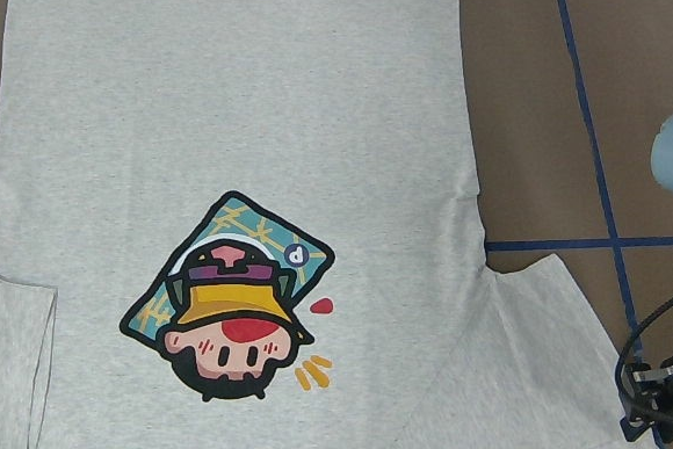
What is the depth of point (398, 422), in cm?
77.0
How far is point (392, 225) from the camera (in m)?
0.84
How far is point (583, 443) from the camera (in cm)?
75.9
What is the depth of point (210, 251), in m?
0.83
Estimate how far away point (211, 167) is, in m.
0.87
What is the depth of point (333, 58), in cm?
93.9
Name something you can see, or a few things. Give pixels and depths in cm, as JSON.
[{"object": "grey cartoon print t-shirt", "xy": [236, 291], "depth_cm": 81.3}]
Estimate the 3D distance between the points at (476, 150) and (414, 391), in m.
0.27
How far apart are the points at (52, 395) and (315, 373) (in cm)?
25.2
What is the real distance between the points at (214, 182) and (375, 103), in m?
0.20
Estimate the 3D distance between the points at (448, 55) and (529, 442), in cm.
42.9
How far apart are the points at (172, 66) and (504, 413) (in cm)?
51.2
